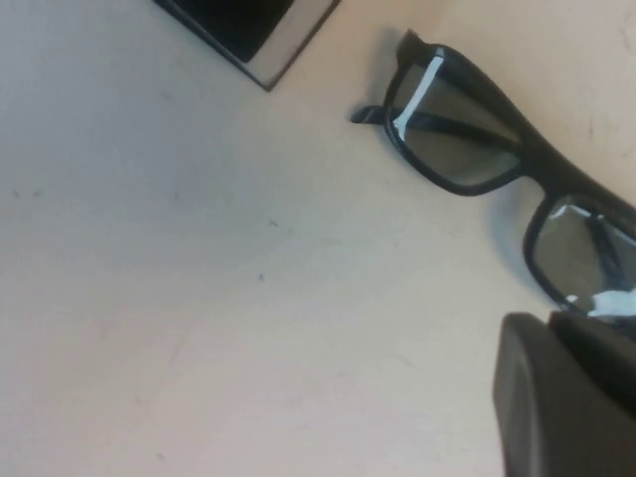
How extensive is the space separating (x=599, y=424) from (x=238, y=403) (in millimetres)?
211

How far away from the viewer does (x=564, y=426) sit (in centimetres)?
7.7

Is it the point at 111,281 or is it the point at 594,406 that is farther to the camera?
the point at 111,281

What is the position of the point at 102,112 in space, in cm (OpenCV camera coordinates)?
(-10.1, -6.6, 28.7)

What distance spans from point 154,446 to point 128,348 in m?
0.047

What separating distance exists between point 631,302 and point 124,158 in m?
0.228

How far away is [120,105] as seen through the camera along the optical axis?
11.22 inches

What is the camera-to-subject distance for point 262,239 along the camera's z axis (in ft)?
0.897

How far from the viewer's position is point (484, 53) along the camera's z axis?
0.261 m

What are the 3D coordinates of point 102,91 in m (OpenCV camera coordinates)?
(-0.101, -0.075, 0.287)

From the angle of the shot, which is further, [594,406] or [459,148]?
[459,148]

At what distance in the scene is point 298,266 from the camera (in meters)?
0.270

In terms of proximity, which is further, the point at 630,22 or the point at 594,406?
the point at 630,22

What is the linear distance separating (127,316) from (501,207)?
0.175 metres

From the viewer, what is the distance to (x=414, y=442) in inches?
10.12

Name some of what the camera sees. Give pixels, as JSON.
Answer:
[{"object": "glasses", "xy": [457, 139]}]

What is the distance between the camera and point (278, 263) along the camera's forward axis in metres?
0.271

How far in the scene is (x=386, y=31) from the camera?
265 millimetres
